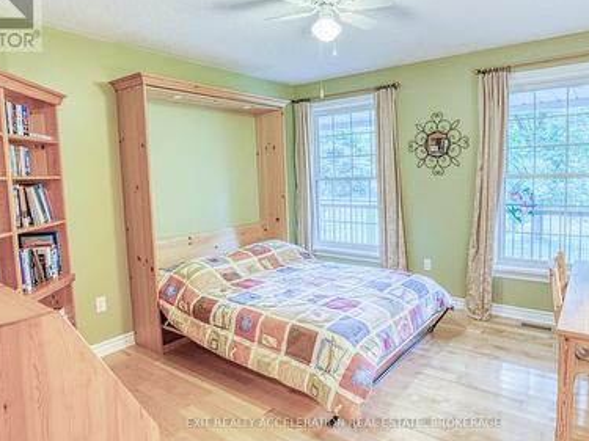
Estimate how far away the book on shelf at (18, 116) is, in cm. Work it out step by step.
Opposite edges: (16, 103), (16, 134)
Physical size ≈ 19.1 cm
Size in the image = 134 - 103 = 31 px
Focal length ≈ 390 px
Depth = focal length * physical size / size in the image = 390 * 19.1 / 31 = 240.3 cm
